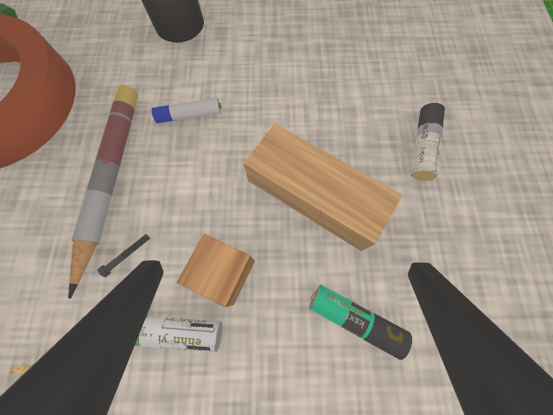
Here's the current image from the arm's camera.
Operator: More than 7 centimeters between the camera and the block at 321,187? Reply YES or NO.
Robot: YES.
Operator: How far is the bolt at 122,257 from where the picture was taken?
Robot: Roughly 14.9 centimeters.
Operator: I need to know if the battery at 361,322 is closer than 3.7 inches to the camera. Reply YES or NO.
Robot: NO.
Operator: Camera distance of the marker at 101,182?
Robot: Roughly 15.5 centimeters.
